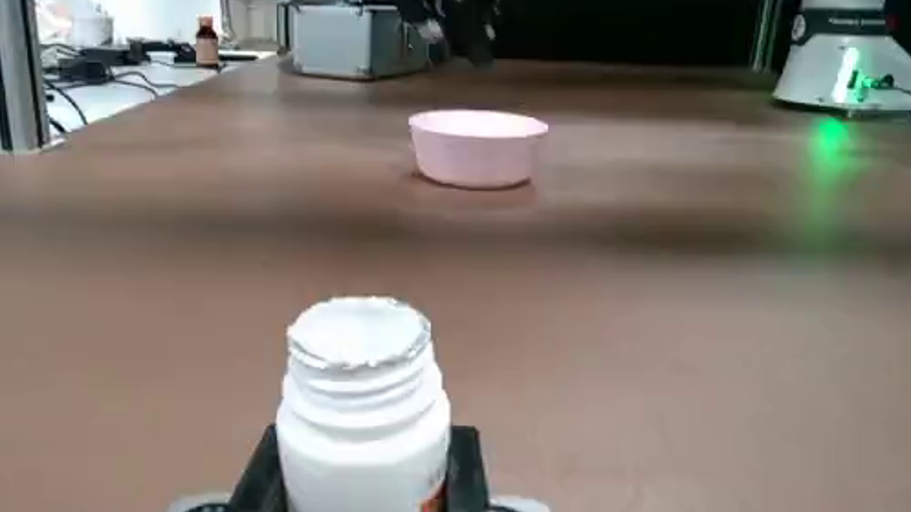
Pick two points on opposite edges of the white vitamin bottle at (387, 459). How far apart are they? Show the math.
Real size ~ 3.0 cm
Edge pixels: (281, 459), (446, 459)
Apparent size = 446 - 281 = 165 px
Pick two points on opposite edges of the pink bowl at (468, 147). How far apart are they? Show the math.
Real size ~ 10.2 cm
Edge pixels: (415, 149), (537, 149)
Apparent size = 537 - 415 = 122 px
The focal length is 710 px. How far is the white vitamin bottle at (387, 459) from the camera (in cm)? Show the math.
Depth = focal length * real size / apparent size = 710 * 3.0 / 165 = 12.9 cm
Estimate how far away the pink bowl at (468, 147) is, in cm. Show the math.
Depth = focal length * real size / apparent size = 710 * 10.2 / 122 = 59.4 cm
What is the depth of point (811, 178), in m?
0.652
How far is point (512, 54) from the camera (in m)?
1.753
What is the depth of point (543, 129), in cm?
60.2
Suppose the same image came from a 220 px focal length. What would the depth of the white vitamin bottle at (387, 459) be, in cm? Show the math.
Depth = focal length * real size / apparent size = 220 * 3.0 / 165 = 4.0 cm
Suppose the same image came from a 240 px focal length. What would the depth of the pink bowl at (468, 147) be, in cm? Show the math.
Depth = focal length * real size / apparent size = 240 * 10.2 / 122 = 20.1 cm
